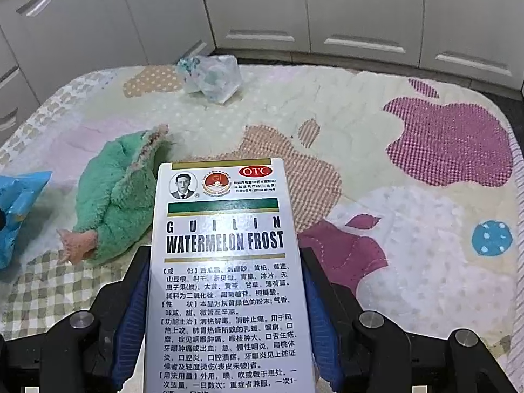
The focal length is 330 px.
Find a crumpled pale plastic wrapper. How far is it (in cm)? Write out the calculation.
Pixel: (211, 78)
Endpoints: (208, 100), (209, 56)
Apparent size = √((209 − 208)² + (100 − 56)²) = 44 px
Actual size ≈ 4.5 cm
Depth = focal length × actual size / apparent size = 330 × 4.5 / 44 = 33.8 cm
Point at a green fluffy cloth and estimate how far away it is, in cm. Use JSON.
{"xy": [114, 204], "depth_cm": 21.2}
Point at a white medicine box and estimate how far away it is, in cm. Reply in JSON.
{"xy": [228, 302], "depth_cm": 9.8}
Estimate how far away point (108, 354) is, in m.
0.069
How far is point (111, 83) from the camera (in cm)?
43.0
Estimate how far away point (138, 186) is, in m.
0.215
